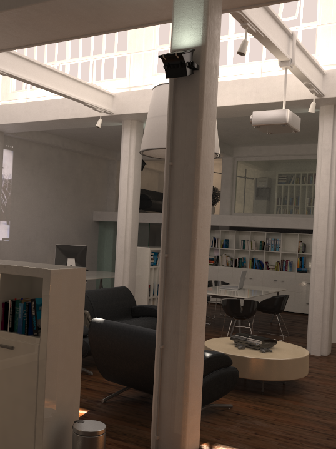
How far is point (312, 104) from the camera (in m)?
10.027
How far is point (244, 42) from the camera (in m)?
7.004
